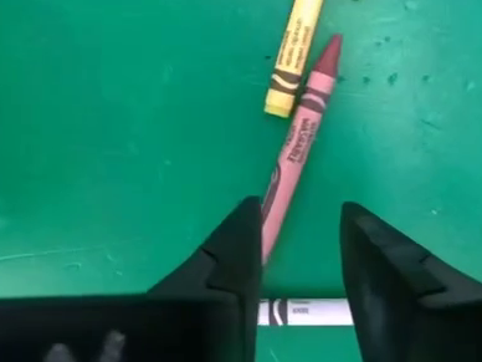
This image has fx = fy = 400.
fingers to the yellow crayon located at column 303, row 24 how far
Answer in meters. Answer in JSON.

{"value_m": 0.059}

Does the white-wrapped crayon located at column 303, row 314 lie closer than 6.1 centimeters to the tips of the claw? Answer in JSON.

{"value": true}

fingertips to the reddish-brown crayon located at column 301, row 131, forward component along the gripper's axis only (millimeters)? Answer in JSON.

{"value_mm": 26}

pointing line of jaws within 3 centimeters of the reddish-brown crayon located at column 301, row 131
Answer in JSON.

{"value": true}

